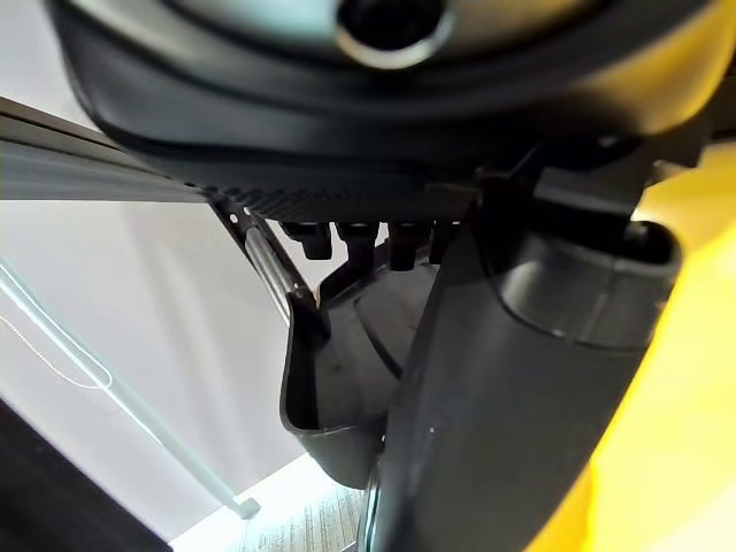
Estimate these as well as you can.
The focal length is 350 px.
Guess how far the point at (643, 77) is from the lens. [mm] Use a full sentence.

The point at (643, 77) appears at a camera distance of 44mm.

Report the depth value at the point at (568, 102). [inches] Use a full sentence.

In camera coordinates, the point at (568, 102) has a depth of 1.9in.

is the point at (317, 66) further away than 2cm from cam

yes

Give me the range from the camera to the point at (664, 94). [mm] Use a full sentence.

Looking through the camera, the point at (664, 94) is about 47mm away.

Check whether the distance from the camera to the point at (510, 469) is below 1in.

no

